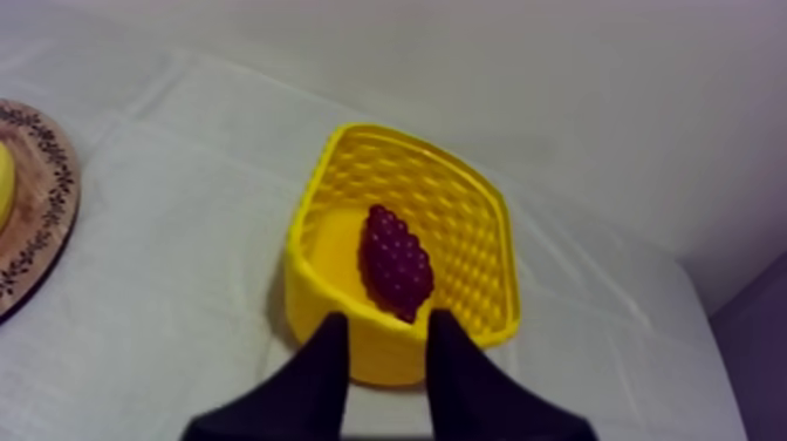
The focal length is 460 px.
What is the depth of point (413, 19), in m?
0.53
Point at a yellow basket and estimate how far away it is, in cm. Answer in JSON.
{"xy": [307, 211], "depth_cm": 29.0}
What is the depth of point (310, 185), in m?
0.30
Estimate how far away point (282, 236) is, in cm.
40.1
